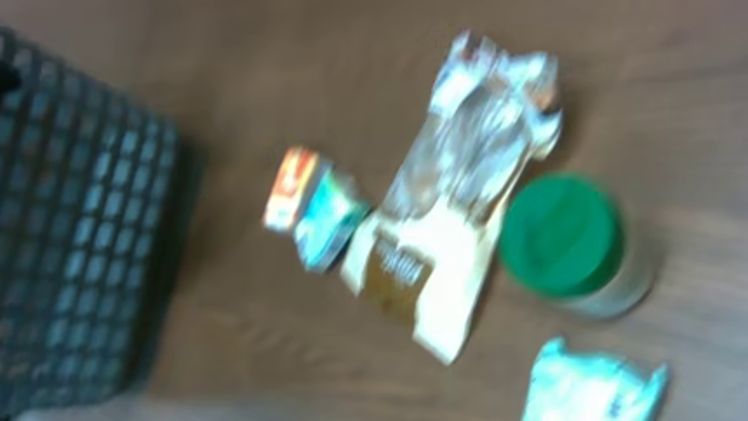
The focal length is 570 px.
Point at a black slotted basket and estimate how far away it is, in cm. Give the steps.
Position in the image: (26, 209)
Edges: (31, 46), (31, 407)
Span in pixels = 407 - 46 = 361 px
Real span ≈ 35.6 cm
Distance = focal length · real span / span in pixels = 570 · 35.6 / 361 = 56.2 cm
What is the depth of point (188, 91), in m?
0.775
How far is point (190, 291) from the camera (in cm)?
66.5
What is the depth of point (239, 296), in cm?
60.2
